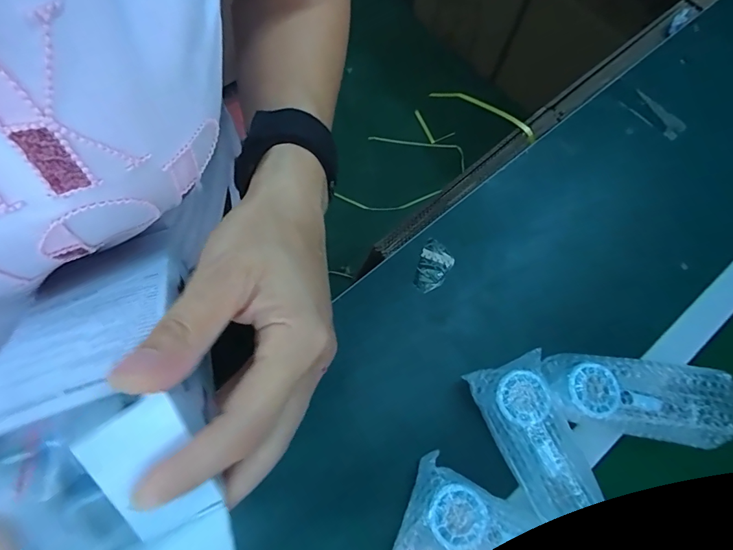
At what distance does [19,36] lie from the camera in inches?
4.18

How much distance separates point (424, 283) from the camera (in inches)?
21.91

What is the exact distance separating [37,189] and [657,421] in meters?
0.561

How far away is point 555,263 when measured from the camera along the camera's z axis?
67.4 centimetres

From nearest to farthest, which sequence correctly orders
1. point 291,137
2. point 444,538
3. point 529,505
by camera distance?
point 291,137, point 444,538, point 529,505

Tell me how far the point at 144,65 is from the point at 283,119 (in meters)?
0.090

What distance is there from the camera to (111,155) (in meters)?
0.142

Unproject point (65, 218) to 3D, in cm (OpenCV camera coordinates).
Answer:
(-11.2, -2.1, 15.0)

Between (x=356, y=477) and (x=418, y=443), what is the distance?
80 mm

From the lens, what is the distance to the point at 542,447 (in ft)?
1.385

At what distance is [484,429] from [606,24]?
3.644 ft

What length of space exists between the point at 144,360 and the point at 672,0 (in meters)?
1.211

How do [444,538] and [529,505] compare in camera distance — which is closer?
[444,538]

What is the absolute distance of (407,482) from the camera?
1.520 feet

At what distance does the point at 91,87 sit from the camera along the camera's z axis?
0.414 ft

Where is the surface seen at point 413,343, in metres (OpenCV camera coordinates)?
(0.059, 0.087, 0.539)

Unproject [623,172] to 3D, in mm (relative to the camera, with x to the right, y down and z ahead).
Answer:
(396, -158, 677)

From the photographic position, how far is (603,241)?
687 mm

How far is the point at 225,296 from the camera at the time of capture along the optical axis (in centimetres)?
16.2

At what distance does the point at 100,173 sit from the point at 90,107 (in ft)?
0.078

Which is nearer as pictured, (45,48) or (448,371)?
(45,48)

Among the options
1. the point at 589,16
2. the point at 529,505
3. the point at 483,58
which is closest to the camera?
the point at 529,505

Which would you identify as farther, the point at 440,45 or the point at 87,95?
the point at 440,45
